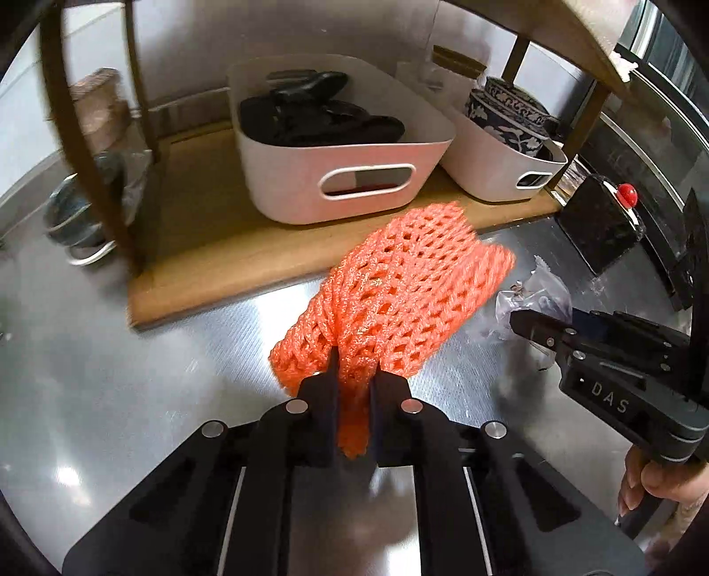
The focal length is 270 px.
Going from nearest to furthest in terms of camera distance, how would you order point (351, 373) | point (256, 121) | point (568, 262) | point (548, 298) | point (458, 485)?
point (458, 485) < point (351, 373) < point (548, 298) < point (256, 121) < point (568, 262)

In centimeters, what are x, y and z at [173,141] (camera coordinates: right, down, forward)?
(-19.3, -15.4, 21.1)

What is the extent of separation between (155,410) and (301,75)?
1.053ft

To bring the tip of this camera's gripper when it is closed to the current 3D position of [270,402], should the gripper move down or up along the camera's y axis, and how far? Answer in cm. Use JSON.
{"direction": "down", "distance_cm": 2.3}

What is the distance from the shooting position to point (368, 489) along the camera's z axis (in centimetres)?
10.7

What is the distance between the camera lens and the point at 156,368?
0.117m

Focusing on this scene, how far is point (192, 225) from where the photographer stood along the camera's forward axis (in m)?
0.161

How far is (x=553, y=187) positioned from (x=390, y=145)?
0.296m

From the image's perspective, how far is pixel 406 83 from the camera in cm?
22.9

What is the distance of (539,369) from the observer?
0.507 feet

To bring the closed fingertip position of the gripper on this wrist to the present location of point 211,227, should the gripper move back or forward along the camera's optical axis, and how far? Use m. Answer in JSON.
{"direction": "forward", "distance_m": 0.031}

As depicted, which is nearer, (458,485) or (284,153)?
(458,485)

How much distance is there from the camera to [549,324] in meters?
0.124

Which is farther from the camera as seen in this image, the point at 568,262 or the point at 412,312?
the point at 568,262

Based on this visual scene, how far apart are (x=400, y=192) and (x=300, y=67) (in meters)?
0.204

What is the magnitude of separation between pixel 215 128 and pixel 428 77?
0.763ft

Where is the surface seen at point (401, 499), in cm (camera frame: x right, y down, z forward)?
(2.3, 10.8, 10.5)

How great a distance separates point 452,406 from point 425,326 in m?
0.061

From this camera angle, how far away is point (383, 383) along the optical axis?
0.084 m

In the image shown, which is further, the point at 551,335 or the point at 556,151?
the point at 556,151

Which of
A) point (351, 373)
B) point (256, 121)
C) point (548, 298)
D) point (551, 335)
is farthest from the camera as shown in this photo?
point (256, 121)

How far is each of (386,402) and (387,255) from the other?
0.065 m

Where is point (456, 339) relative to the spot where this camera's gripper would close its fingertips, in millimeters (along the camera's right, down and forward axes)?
(62, -2, 27)

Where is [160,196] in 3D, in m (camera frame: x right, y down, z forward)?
(-0.157, -0.072, 0.170)

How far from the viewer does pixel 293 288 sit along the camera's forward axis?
0.158m

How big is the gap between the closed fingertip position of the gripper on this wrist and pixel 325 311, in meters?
0.035

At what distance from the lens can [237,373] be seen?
5.00 inches
